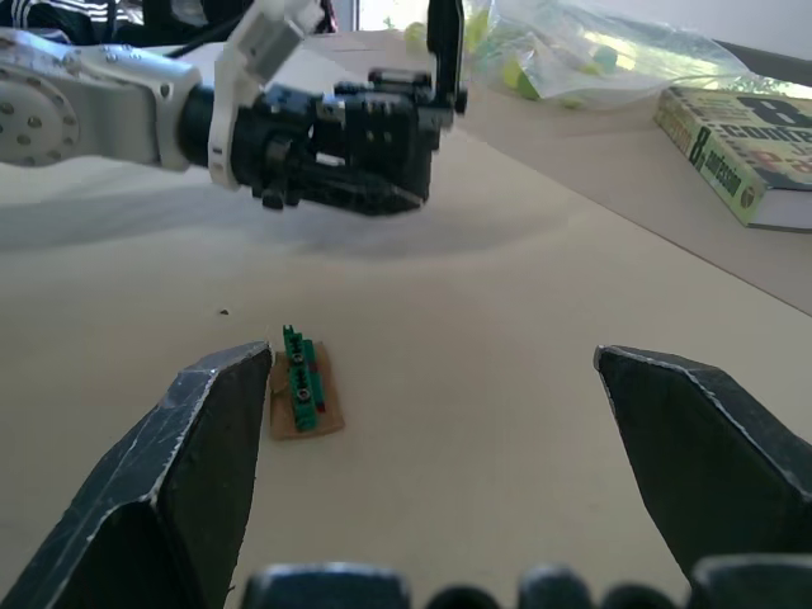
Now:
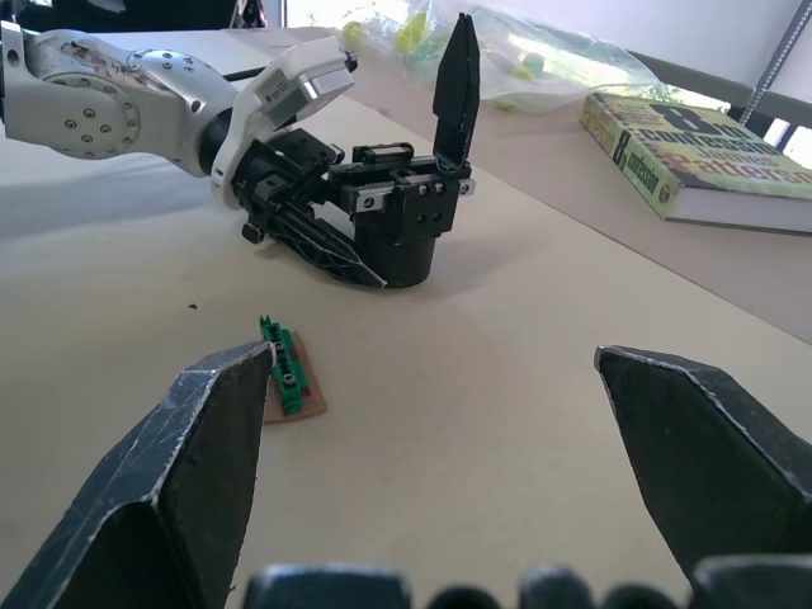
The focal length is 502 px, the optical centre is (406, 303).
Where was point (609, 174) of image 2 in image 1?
[685, 176]
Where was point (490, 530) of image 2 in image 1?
[508, 577]
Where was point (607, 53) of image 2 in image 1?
[688, 43]
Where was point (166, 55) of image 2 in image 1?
moved
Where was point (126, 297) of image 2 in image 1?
[160, 301]
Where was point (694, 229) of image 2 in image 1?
[783, 236]
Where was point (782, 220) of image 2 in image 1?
out of view
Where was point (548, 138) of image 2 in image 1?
[616, 137]
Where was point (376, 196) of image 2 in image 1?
moved
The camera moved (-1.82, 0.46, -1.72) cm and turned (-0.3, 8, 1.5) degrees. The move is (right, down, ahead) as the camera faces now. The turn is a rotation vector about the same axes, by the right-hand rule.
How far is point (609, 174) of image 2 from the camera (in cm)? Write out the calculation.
Match in image 1: (685, 176)
Lens distortion: small
With the camera's turn undone = (685, 176) rotated by (0.3, -8, -1.5) degrees = (597, 175)
Parallax in x = 597 - 609 = -12 px
Pixels from centre = 597 - 406 = 191 px
Depth = (focal length * move right - pixels from centre * move ahead) / parallax = (502 * (-1.82) - 191 * (-1.72)) / (-12) = (-913.64 - (-328.52)) / (-12) = -585.12 / (-12) = 48.8 cm
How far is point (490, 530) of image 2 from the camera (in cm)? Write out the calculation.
Match in image 1: (508, 577)
Lens distortion: small
With the camera's turn undone = (508, 577) rotated by (0.3, -8, -1.5) degrees = (443, 567)
Parallax in x = 443 - 490 = -47 px
Pixels from centre = 443 - 406 = 37 px
Depth = (focal length * move right - pixels from centre * move ahead) / parallax = (502 * (-1.82) - 37 * (-1.72)) / (-47) = (-913.64 - (-63.64)) / (-47) = -850 / (-47) = 18.1 cm
